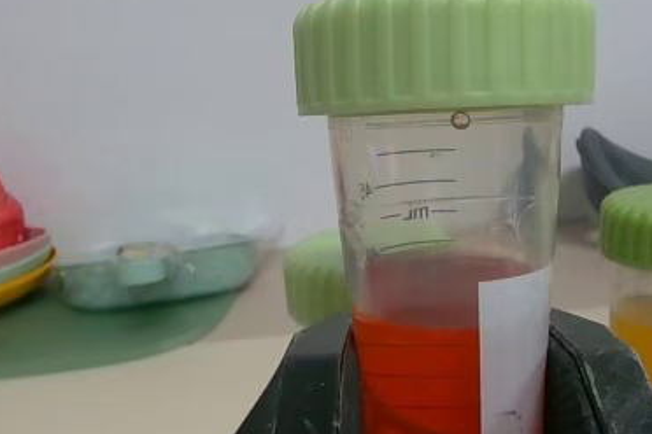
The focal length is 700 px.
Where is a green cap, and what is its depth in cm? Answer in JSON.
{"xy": [440, 42], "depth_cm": 6.9}
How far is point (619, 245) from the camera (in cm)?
16.3
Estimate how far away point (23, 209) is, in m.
0.591
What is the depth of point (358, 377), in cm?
8.6
